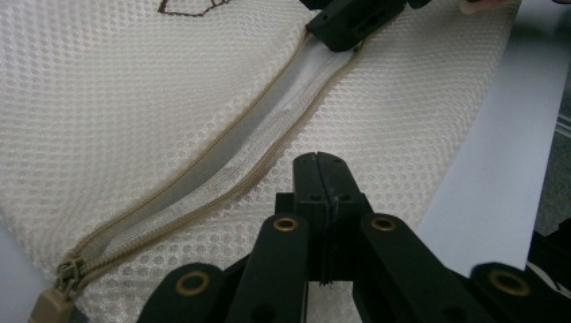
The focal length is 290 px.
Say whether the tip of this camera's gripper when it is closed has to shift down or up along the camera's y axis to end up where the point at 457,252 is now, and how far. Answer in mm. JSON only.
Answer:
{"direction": "down", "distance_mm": 27}

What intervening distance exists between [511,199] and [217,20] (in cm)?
16.1

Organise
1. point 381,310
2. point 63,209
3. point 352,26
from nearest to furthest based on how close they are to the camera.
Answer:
point 381,310 → point 63,209 → point 352,26

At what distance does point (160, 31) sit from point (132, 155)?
0.07 metres

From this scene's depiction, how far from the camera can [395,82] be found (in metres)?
0.14

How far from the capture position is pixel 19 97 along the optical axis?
121 millimetres

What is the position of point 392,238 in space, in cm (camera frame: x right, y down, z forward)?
(2.3, 1.7, 6.3)

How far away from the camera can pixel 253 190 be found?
0.342 ft

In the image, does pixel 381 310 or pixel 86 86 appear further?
pixel 86 86

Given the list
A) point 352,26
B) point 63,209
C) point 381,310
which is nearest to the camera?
point 381,310

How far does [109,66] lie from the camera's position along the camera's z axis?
0.439 ft

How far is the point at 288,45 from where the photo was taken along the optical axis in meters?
0.14

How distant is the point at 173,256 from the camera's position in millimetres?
78

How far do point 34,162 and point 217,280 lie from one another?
0.321ft

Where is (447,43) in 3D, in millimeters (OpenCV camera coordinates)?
(86, -63, 155)

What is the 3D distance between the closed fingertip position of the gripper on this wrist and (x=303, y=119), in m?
0.03

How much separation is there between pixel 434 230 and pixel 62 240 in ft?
0.42

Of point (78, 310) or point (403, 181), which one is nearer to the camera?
point (78, 310)

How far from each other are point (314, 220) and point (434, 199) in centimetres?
6.7

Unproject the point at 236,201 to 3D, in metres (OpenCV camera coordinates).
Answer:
(-0.017, 0.014, 0.101)

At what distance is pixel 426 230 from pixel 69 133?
14.5 centimetres

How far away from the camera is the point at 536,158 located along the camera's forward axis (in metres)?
0.13

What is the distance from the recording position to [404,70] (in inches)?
5.75

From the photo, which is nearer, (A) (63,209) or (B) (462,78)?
(A) (63,209)

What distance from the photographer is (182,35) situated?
5.76 inches

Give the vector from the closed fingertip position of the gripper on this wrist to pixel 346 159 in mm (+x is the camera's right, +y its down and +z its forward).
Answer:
(13, -8, -7)

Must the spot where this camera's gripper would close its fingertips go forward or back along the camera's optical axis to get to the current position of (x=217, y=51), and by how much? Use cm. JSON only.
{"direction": "forward", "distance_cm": 3.0}
